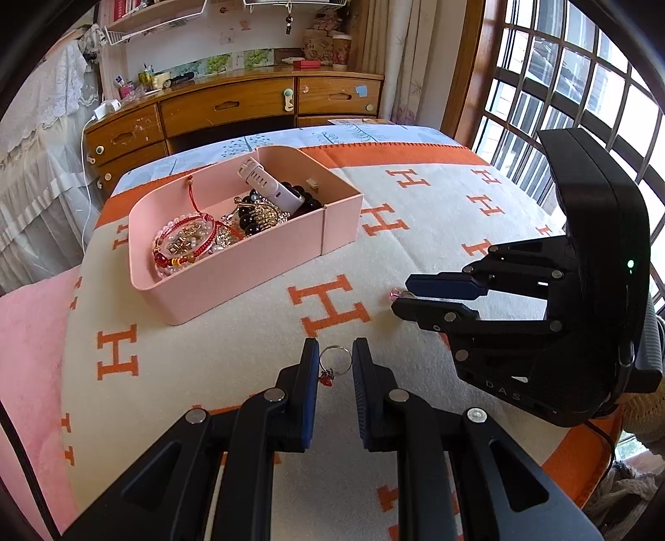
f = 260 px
I want to know how far the pink box seen at (232, 275) is from the camera.
Options: 10.2 cm | 16.4 cm | 6.4 cm
16.4 cm
quick q: the red charm seen at (335, 361) under 30 cm from the cam?
Options: Yes | No
Yes
Find the distance between the surface at (410, 388) and the camera.
Options: 8.5 cm | 25.4 cm | 43.7 cm | 14.7 cm
14.7 cm
Measure the straight-line distance from the surface at (364, 245) to the pink box seen at (232, 275).
Options: 11.5 cm | 6.4 cm
11.5 cm
Is the surface at (405, 128) more distant from the camera than 30 cm?
Options: Yes | No
Yes
Distance of the surface at (306, 417) relative to the red charm seen at (335, 361)?
Options: 6.0 cm | 4.2 cm | 12.0 cm | 8.5 cm
8.5 cm
What's the camera depth reading for the surface at (364, 245)?
Options: 22.1 cm | 37.9 cm | 12.9 cm | 7.6 cm
22.1 cm
